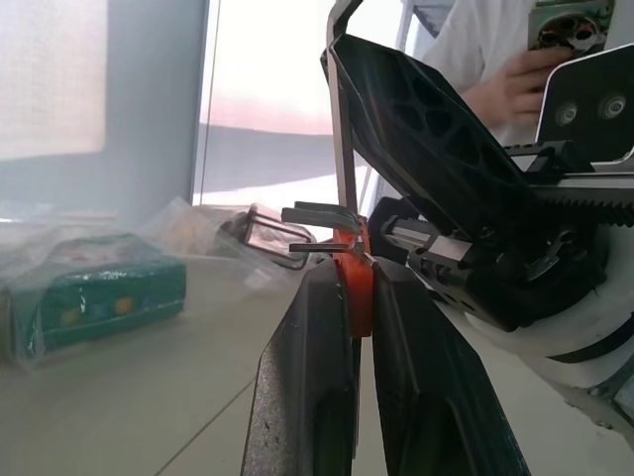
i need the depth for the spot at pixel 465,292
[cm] 11.1 centimetres
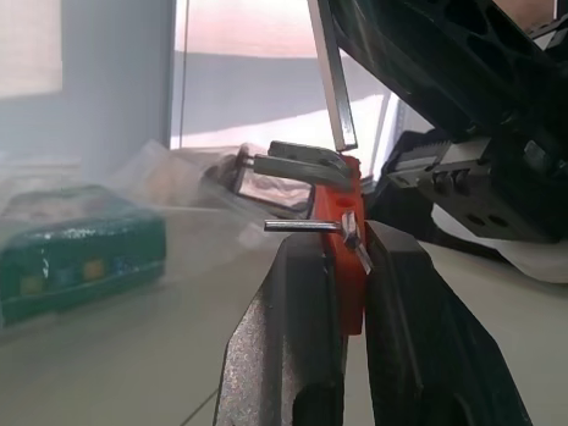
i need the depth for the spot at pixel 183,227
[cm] 52.4 centimetres
